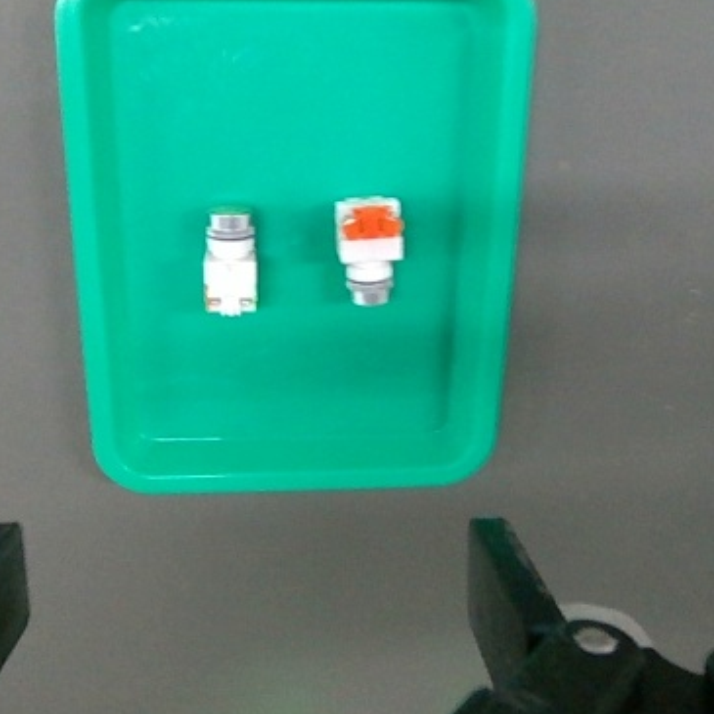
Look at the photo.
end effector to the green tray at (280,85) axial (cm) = 30.3
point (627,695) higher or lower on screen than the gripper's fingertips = lower
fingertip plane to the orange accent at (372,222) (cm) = 29.5
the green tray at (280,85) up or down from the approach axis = up
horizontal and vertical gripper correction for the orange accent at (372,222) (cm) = 5.4 to the right; 7.4 up
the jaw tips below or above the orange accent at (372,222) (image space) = below
